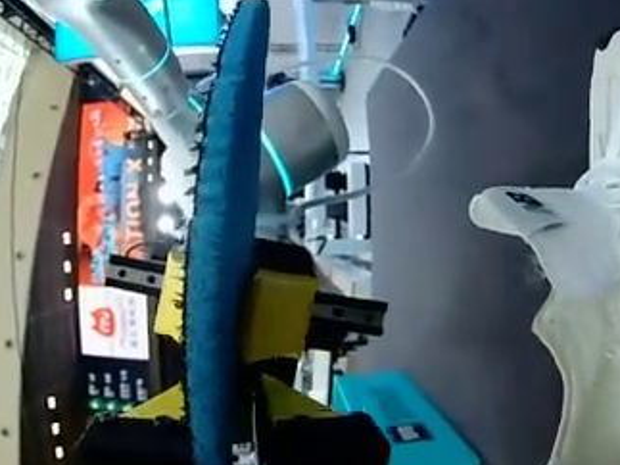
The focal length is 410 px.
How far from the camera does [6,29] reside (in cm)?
387.2

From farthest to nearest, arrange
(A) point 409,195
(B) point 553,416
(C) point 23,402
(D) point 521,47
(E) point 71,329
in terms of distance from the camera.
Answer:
(E) point 71,329 → (C) point 23,402 → (A) point 409,195 → (D) point 521,47 → (B) point 553,416

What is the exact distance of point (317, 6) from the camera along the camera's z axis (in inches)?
150.19

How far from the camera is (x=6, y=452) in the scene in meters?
4.166

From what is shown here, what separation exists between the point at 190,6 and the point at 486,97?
117.8cm

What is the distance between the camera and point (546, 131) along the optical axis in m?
0.338

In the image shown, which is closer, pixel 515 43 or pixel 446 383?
pixel 515 43

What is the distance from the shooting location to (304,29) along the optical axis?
2253mm

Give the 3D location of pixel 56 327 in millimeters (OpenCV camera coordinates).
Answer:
(-3990, 1583, 5463)

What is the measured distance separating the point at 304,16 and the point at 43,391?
6.329 m

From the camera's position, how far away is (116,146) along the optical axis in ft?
19.421

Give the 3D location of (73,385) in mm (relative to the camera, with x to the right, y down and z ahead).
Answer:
(-3947, 2709, 5780)

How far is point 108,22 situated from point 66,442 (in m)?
7.377

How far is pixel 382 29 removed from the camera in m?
3.196

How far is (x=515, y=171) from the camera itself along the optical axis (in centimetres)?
40.1

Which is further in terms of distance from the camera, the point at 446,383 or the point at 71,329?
the point at 71,329

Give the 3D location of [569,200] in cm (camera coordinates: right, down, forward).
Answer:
(12.3, -1.3, 16.2)

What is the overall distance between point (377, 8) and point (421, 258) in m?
3.291

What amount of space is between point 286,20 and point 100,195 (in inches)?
160.00

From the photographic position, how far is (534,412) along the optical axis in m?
0.337

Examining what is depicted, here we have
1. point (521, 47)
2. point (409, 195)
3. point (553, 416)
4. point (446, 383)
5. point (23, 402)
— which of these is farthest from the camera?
point (23, 402)

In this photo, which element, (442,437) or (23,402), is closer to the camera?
(442,437)

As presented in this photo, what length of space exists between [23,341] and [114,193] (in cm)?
279.7
